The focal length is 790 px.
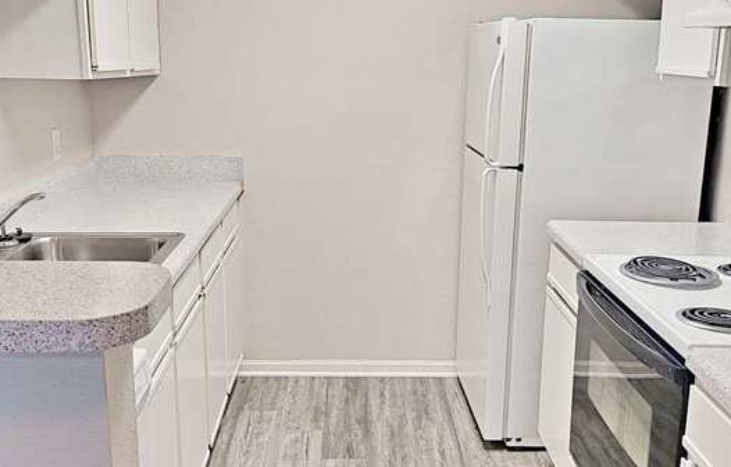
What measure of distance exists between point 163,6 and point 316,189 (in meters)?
1.04

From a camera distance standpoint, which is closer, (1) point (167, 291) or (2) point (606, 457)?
(1) point (167, 291)

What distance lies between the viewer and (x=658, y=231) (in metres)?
2.55

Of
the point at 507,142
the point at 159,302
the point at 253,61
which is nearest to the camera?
the point at 159,302

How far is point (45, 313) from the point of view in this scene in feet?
3.64

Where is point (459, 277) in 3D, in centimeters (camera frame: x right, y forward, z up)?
(43, 365, -20)

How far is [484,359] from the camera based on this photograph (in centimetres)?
305

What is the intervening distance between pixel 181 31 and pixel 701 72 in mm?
2190

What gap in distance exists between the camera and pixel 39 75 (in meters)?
2.50

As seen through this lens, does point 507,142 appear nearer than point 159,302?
No

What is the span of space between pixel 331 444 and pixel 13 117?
1686 mm

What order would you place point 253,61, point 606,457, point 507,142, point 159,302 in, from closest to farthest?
1. point 159,302
2. point 606,457
3. point 507,142
4. point 253,61

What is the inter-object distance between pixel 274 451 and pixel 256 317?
80 cm

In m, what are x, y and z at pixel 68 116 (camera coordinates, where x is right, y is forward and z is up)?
(-1.21, 3.23, 0.48)

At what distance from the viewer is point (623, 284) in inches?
78.6

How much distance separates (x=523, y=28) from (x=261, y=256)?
1.62 meters

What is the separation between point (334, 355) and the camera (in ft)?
12.4

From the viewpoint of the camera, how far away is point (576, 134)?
2.75 meters

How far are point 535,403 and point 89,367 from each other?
2.18 meters

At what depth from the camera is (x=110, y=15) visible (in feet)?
8.79

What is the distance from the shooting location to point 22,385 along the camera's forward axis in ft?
3.76

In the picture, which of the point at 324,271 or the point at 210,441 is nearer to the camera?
the point at 210,441

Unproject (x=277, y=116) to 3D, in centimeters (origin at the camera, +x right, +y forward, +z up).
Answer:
(-39, 353, 53)
